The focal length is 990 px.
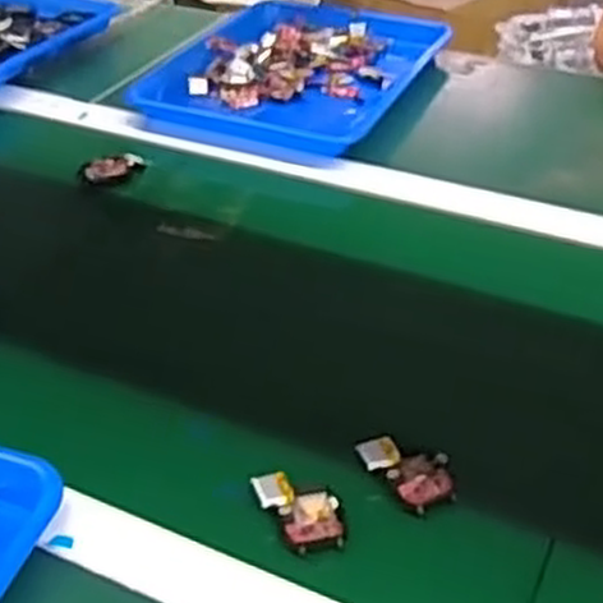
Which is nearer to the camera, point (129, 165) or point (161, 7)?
point (129, 165)

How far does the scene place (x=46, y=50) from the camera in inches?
39.83

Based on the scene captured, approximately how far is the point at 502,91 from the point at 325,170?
253mm

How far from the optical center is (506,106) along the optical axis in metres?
1.028

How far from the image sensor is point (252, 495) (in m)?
0.576

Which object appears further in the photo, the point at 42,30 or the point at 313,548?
the point at 42,30

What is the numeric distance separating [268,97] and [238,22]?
0.163 metres

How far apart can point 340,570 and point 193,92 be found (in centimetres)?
56.8

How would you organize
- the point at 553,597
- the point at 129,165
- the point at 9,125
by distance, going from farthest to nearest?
1. the point at 9,125
2. the point at 129,165
3. the point at 553,597

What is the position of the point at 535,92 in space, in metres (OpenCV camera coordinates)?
(0.238, -0.213, 1.018)

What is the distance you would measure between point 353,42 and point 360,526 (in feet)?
2.093

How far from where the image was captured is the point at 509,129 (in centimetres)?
102.8

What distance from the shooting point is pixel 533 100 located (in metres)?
1.019

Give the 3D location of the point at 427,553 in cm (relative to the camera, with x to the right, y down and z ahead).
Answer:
(6.8, 13.7, 55.1)

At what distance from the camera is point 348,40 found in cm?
105.6

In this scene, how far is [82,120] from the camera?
0.958 metres

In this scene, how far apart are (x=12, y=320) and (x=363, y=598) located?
1.493 m

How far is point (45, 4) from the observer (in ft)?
3.672

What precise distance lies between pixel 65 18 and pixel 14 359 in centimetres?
54.2

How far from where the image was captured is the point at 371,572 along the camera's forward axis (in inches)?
21.26

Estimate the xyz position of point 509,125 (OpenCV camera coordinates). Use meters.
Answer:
(0.213, -0.182, 1.029)

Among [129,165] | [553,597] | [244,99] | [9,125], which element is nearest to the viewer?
[553,597]
